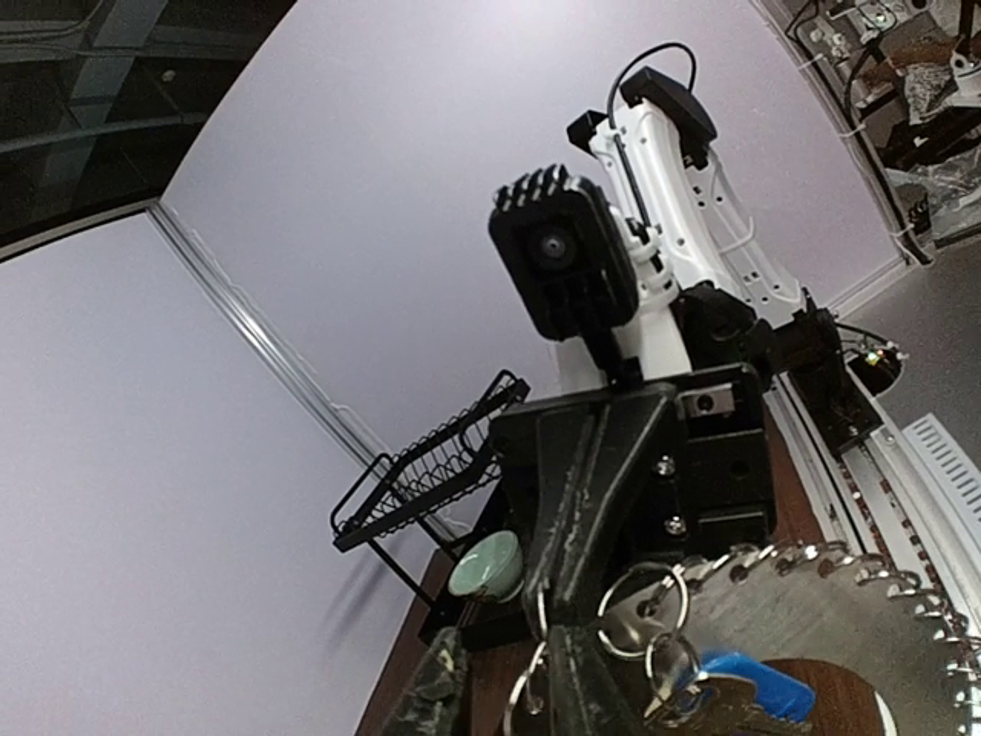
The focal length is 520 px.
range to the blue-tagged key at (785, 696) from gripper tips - 7.1 centimeters
